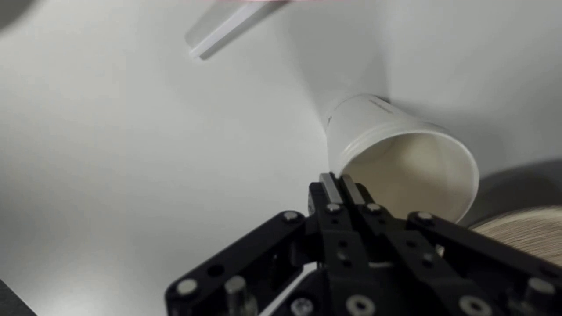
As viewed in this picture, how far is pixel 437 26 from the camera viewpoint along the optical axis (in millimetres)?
212

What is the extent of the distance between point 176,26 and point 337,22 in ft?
0.374

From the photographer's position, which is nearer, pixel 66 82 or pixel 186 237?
pixel 66 82

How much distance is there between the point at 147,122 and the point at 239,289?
203mm

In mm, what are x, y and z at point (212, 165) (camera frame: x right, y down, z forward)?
(-57, 7, 267)

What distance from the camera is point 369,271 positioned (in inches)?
3.19

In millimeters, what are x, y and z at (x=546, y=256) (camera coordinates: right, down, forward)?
(280, 103, 312)

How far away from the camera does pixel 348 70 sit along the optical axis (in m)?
0.227

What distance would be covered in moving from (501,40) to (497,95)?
4.2 centimetres

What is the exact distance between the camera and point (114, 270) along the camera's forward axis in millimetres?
333

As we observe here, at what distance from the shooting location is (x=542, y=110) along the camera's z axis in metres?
0.241

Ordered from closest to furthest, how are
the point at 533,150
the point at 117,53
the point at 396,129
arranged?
the point at 396,129
the point at 117,53
the point at 533,150

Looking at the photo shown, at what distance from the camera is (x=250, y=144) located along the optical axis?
0.257 meters

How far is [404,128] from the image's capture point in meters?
0.155

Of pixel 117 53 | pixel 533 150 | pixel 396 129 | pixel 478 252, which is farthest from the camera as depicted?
pixel 533 150

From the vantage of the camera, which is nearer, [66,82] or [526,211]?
[66,82]

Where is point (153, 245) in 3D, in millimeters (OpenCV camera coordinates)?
(-129, 92, 314)

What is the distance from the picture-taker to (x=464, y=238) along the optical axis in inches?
4.13

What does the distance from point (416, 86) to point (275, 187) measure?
5.66 inches

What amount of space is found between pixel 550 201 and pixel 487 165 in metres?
0.082

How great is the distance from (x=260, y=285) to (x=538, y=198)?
311mm

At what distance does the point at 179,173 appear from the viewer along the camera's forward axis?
0.891 ft

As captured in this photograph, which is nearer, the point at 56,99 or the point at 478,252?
the point at 478,252
